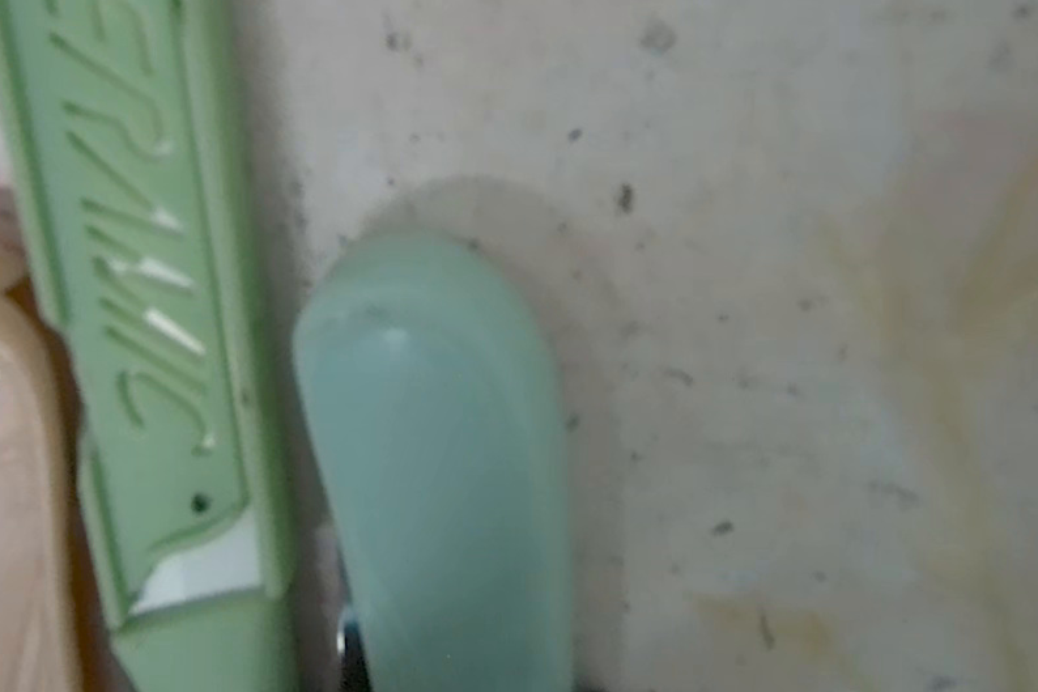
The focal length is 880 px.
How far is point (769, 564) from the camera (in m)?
0.086
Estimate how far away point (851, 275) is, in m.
0.075
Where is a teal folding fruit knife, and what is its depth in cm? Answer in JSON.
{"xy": [439, 459], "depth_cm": 7.5}
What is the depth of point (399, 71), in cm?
7.4
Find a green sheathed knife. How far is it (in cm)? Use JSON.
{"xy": [106, 93], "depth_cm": 7.2}
